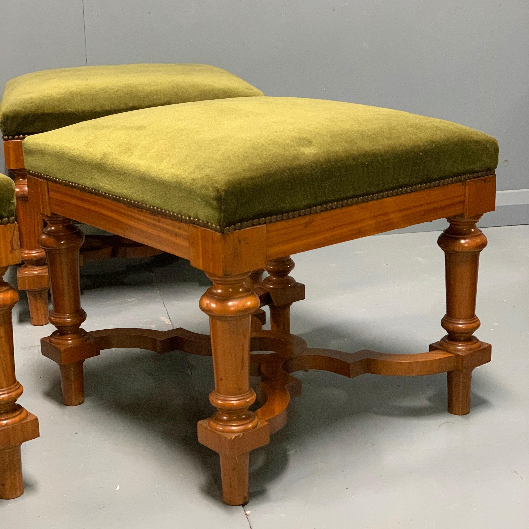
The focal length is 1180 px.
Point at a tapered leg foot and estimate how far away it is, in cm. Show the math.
Pixel: (462, 307)
Opposite edges: (461, 413), (462, 217)
Apparent span = √((462 − 461)² + (413 − 217)²) = 196 px
Actual span ≈ 32.2 cm
Depth = focal length × actual span / apparent span = 1180 × 32.2 / 196 = 193.9 cm
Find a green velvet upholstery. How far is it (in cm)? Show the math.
Pixel: (257, 154)
Opposite edges: (25, 160), (495, 151)
Apparent span = √((495 − 25)² + (160 − 151)²) = 470 px
Actual span ≈ 67.7 cm
Depth = focal length × actual span / apparent span = 1180 × 67.7 / 470 = 170.0 cm
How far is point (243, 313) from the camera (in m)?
1.620
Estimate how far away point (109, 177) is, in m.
1.724
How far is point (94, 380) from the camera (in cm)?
214.3
